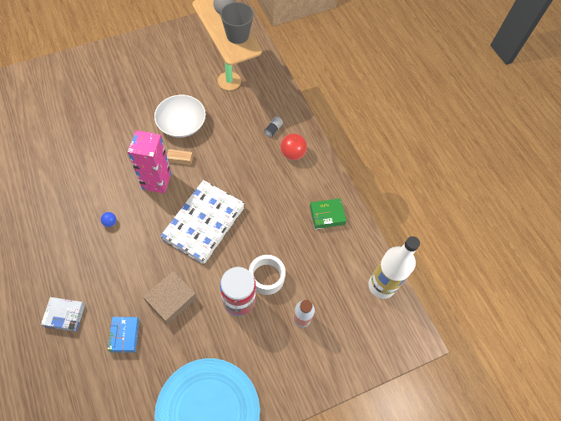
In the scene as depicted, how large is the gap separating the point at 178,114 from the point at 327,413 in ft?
3.787

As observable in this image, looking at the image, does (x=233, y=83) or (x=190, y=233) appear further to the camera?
(x=233, y=83)

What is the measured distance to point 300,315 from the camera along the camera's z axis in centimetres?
127.3

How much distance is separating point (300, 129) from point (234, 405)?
84.5 centimetres

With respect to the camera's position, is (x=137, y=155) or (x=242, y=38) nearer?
(x=137, y=155)

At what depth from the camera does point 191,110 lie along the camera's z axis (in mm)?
1630

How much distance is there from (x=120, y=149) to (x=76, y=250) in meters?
0.346

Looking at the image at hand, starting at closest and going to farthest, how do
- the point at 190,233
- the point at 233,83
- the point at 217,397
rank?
the point at 217,397, the point at 190,233, the point at 233,83

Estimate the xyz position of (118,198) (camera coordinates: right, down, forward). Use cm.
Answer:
(-47.7, -3.6, 149.2)

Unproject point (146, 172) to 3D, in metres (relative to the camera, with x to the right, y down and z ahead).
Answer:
(-0.371, -0.105, 1.408)

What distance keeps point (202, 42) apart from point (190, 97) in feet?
0.931

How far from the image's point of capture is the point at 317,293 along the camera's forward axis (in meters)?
1.395

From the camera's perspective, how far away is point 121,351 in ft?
4.208

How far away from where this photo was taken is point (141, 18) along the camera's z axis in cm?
262.7

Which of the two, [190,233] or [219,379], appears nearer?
[219,379]

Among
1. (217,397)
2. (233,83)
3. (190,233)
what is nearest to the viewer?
(217,397)

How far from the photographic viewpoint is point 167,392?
1.243 meters

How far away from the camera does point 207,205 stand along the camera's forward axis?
1462 millimetres

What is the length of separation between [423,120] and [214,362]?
1.627m

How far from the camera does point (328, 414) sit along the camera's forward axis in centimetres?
182.3

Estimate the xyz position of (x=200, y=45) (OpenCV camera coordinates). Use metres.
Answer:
(-0.277, -0.572, 1.771)

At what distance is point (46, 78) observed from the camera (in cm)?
167.5

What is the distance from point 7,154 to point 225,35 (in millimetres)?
756
